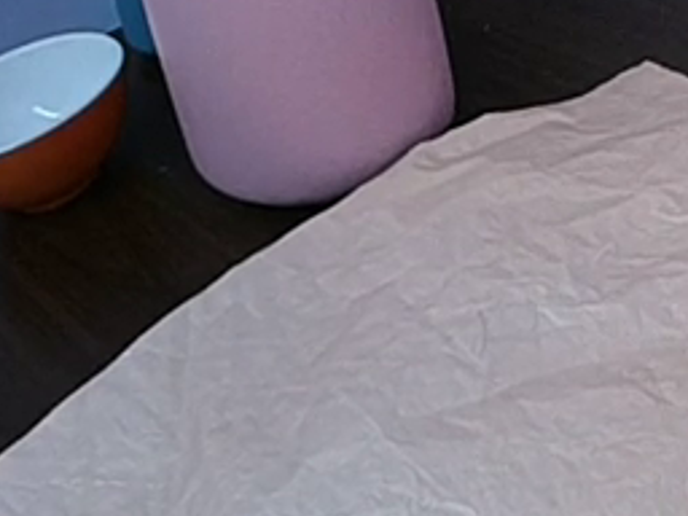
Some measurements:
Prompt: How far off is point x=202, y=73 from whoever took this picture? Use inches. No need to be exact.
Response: ~14 in

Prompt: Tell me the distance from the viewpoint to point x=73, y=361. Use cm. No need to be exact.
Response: ~35 cm

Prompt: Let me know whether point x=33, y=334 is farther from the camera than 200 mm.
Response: yes

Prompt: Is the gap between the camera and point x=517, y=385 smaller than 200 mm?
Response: no

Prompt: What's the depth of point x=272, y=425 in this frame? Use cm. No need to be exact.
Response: ~29 cm

